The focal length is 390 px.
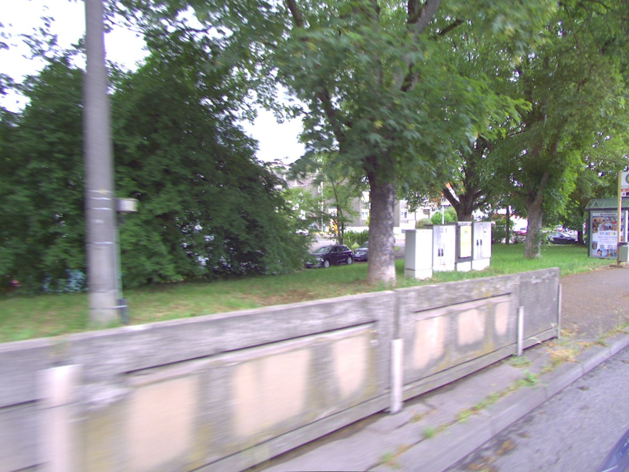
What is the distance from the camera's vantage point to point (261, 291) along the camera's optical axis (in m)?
7.51

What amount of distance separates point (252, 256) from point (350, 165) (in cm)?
596

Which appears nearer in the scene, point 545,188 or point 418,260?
point 418,260

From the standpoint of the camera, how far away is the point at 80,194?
23.5 ft

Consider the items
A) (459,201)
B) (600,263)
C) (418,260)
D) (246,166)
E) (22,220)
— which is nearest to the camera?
(22,220)

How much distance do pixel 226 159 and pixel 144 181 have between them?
429 centimetres

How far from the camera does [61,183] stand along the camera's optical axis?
838 centimetres

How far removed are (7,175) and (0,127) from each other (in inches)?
35.8

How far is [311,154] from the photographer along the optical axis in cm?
614

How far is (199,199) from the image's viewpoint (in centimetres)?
844

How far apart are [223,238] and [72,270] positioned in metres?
3.64

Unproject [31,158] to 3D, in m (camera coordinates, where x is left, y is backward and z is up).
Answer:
(4.87, -6.95, 1.29)

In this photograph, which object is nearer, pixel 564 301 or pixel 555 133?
pixel 564 301

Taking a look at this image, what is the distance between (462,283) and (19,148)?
28.3 ft

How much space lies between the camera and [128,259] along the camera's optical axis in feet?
22.2

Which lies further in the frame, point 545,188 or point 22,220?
point 545,188

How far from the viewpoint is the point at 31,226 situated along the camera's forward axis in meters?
6.89

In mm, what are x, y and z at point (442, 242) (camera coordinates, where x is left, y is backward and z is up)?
(-3403, -10196, -171)

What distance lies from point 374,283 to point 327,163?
2.74 metres

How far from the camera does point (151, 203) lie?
8.51m

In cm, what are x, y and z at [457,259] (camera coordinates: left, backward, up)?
(-401, -1074, -64)

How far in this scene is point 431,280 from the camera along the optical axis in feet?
27.7

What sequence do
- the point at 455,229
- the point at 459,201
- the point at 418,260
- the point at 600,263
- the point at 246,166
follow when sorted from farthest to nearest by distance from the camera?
the point at 459,201
the point at 600,263
the point at 246,166
the point at 455,229
the point at 418,260
